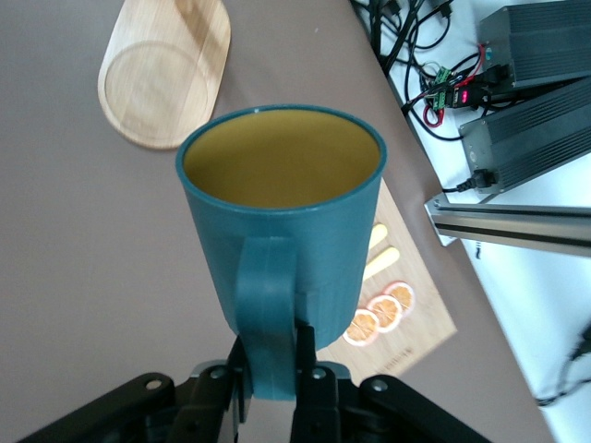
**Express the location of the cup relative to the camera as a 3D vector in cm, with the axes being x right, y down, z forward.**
(-1.0, -2.4, 18.9)

